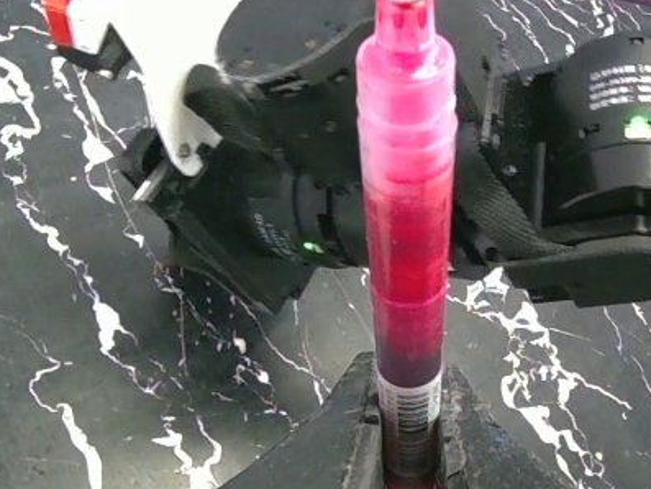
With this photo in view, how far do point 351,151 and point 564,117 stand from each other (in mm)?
70

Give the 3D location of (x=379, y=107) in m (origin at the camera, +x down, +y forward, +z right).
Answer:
(-0.013, 0.069, 0.005)

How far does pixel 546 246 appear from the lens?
210mm

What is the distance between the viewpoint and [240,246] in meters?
0.307

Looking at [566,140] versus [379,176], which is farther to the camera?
[566,140]

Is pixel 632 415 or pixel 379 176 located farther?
pixel 632 415

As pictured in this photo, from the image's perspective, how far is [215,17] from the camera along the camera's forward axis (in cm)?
26.0

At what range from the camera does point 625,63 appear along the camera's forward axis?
0.215 metres

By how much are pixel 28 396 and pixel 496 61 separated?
27.0cm

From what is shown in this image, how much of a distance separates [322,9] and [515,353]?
292 millimetres

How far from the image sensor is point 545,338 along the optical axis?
1.442 ft

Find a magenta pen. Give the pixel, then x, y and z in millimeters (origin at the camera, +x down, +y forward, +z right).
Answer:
[410,214], at (-3, 78, 10)

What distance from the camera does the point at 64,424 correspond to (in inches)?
13.93

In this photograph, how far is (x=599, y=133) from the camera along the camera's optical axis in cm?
20.6

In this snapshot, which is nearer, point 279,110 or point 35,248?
point 279,110

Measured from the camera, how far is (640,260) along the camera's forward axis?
19.8 centimetres

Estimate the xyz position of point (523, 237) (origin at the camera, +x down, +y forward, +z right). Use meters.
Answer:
(-0.002, 0.212, 0.061)

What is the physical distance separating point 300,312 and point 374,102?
34.6 cm
